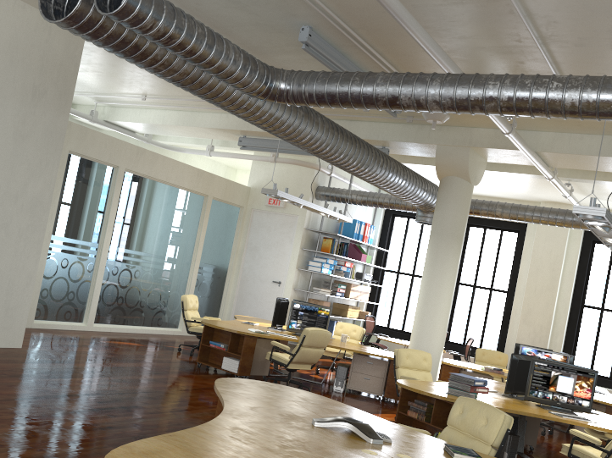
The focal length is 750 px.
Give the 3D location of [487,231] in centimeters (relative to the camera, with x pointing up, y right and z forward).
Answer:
(-8, 568, 2507)

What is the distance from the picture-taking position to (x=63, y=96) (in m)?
9.89

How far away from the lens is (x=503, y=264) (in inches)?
980

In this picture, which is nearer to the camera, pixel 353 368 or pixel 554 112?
pixel 554 112

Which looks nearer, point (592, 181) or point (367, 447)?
point (367, 447)

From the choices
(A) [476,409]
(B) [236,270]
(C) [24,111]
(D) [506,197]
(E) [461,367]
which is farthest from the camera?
(D) [506,197]

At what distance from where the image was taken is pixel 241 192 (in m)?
17.0

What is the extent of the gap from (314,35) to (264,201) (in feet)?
29.1

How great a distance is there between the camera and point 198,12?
27.8ft

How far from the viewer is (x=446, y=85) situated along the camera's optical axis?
6.75 metres

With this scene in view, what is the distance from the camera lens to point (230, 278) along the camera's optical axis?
17126mm

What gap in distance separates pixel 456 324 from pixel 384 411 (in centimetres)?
1399

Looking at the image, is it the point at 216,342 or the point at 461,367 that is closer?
the point at 216,342

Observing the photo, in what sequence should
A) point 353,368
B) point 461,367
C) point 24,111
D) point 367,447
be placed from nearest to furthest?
1. point 367,447
2. point 24,111
3. point 353,368
4. point 461,367

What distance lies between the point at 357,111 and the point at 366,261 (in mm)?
6722

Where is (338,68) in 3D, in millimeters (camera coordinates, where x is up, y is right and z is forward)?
(1923, 374, 9184)

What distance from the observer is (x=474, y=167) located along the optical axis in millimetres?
12227

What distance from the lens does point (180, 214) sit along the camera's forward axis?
15252 mm

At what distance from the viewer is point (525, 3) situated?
274 inches

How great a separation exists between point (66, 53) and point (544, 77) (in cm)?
626

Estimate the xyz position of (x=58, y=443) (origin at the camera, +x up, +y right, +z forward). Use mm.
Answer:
(-1732, -1988, 5838)

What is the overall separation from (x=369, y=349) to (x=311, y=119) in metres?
5.01

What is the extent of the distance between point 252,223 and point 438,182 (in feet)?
14.3
